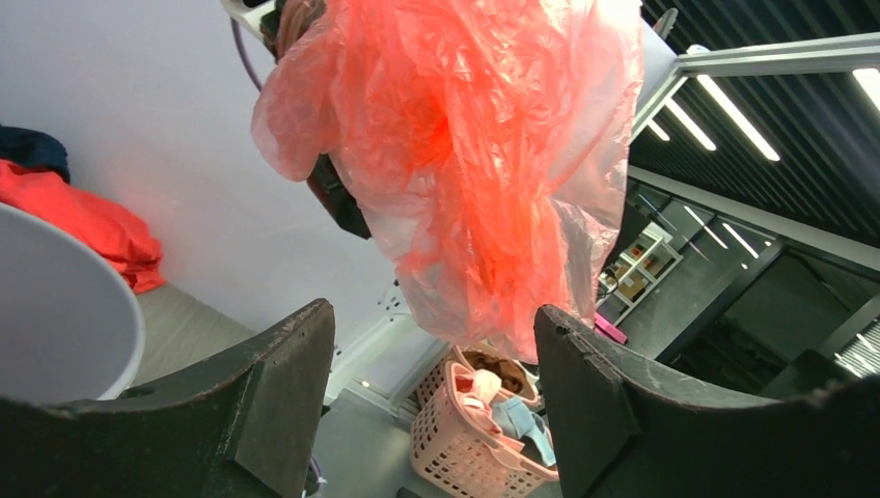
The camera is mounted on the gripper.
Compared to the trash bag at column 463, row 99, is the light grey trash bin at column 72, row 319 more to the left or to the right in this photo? left
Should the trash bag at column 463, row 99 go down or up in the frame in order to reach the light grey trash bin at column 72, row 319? down
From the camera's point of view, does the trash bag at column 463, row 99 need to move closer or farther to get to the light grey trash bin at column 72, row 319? farther
